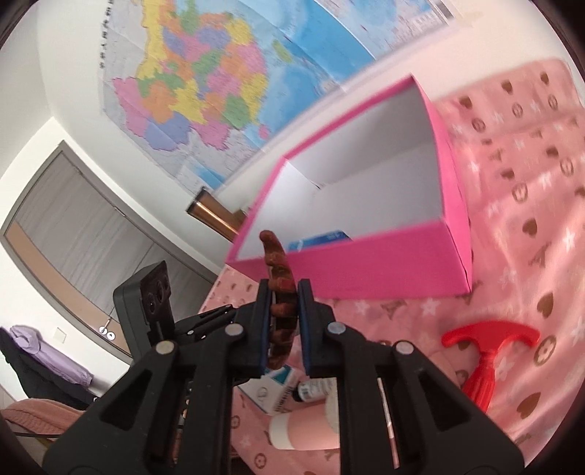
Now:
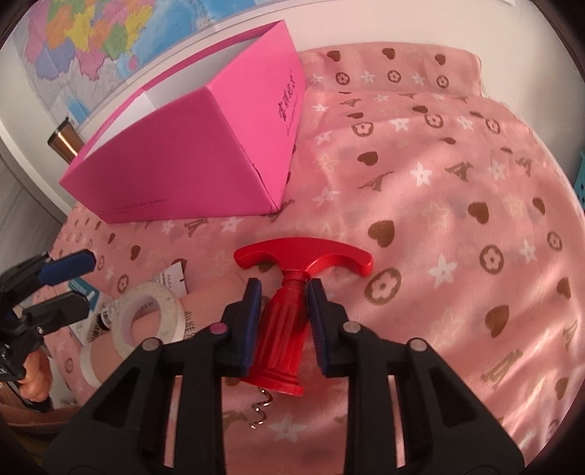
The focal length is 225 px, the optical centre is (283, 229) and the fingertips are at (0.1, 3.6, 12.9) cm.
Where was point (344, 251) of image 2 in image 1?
[524, 331]
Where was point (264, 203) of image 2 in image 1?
[462, 290]
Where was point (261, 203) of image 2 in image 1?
[460, 290]
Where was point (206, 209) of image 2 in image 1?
[401, 290]
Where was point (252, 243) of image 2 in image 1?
[456, 327]
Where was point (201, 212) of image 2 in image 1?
[395, 293]
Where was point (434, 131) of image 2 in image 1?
[569, 181]
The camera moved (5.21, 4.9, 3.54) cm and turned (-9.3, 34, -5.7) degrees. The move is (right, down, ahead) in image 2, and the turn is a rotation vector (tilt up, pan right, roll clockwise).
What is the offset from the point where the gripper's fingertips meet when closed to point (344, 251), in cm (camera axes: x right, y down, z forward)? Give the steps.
In image 1: (524, 331)
Lens distortion: too large to triangulate
Estimated depth ≈ 12.1 cm
Right of the camera = (x − centre x) × depth ÷ focal length = (344 − 283) × 12.1 ÷ 225 = 3.3 cm
Down from the camera = (y − centre y) × depth ÷ focal length = (251 − 229) × 12.1 ÷ 225 = 1.2 cm
From the fingertips = (right, down, depth) − fingertips = (3.3, 1.2, 12.1) − (0.1, 3.6, 12.9) = (3.2, -2.4, -0.8) cm
Between the fingers? no
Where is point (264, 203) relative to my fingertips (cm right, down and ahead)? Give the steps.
In image 1: (462, 290)
Lens distortion: too large to triangulate
Estimated depth ≈ 16.0 cm
Right of the camera = (x − centre x) × depth ÷ focal length = (264 − 283) × 16.0 ÷ 225 = -1.4 cm
Down from the camera = (y − centre y) × depth ÷ focal length = (203 − 229) × 16.0 ÷ 225 = -1.8 cm
From the fingertips = (right, down, depth) − fingertips = (-1.4, -1.8, 16.0) − (0.1, 3.6, 12.9) = (-1.5, -5.4, 3.1) cm
Between the fingers? no
